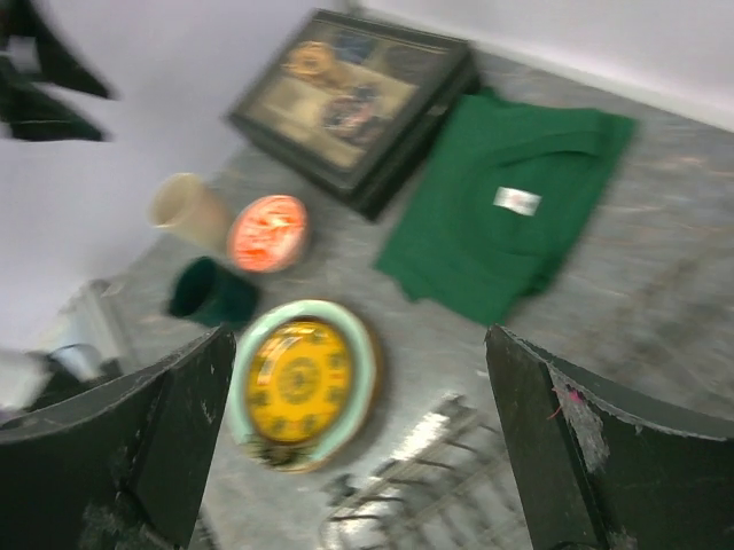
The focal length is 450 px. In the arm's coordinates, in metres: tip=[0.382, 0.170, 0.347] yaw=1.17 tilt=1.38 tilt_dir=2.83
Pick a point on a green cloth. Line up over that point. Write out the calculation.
Green cloth: pixel (465, 252)
Spot straight below the gripper: (506, 451)
Offset right in the image ≈ -0.010 m
Offset up in the image ≈ 0.204 m
Image right, in the arm's axes = (cos(yaw), sin(yaw)) = (cos(1.17), sin(1.17)) = (0.390, 0.921)
Image up, in the arm's axes = (-sin(yaw), cos(yaw)) = (-0.921, 0.390)
Move = offset right × image right + offset up × image up = -0.010 × (0.390, 0.921) + 0.204 × (-0.921, 0.390) = (-0.192, 0.070) m
New position = tip + move = (0.382, 0.170) + (-0.192, 0.070) = (0.190, 0.240) m
Distance to move = √((-0.192)² + 0.070²) = 0.204 m
Already lined up (within 0.02 m)? 0.204 ≥ 0.02, so no
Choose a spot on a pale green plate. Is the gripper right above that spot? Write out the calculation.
Pale green plate: pixel (329, 312)
Spot straight below the gripper: (506, 451)
Offset right in the image ≈ -0.176 m
Offset up in the image ≈ 0.163 m
Image right, in the arm's axes = (cos(yaw), sin(yaw)) = (cos(1.17), sin(1.17)) = (0.390, 0.921)
Image up, in the arm's axes = (-sin(yaw), cos(yaw)) = (-0.921, 0.390)
Move = offset right × image right + offset up × image up = -0.176 × (0.390, 0.921) + 0.163 × (-0.921, 0.390) = (-0.219, -0.099) m
New position = tip + move = (0.382, 0.170) + (-0.219, -0.099) = (0.163, 0.071) m
Distance to move = √((-0.219)² + (-0.099)²) = 0.240 m
Lined up (within 0.02 m)? 0.240 ≥ 0.02, so no
